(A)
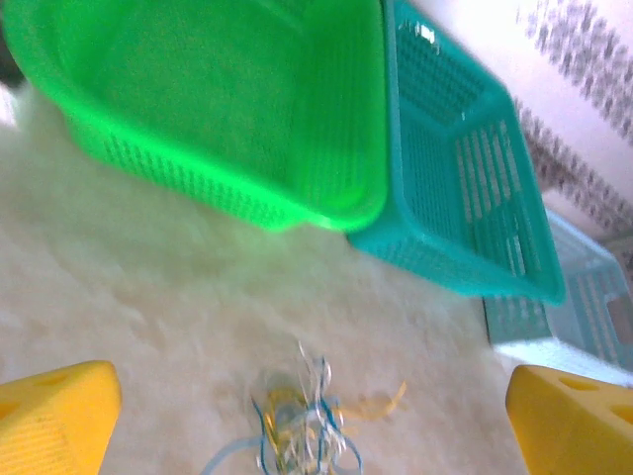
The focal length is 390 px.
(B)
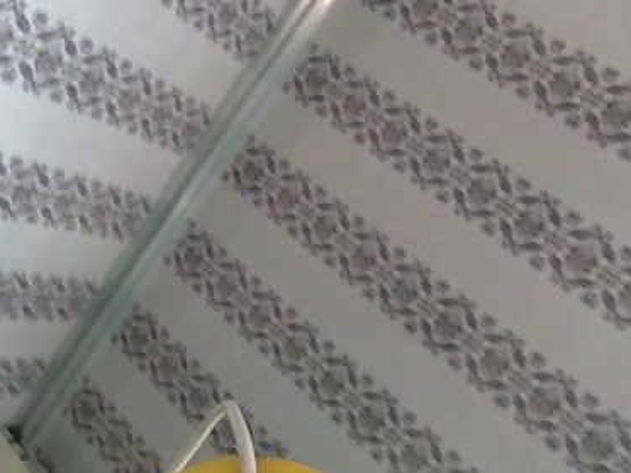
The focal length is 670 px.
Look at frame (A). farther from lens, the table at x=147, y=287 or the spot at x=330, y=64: The spot at x=330, y=64.
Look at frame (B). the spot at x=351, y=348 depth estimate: 76.4 centimeters.
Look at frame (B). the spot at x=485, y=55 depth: 73.9 centimeters.
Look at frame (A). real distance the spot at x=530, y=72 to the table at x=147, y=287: 58.9 centimeters.
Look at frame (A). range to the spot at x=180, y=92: 35.0 centimeters.
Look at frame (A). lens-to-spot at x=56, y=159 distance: 27.2 centimeters.
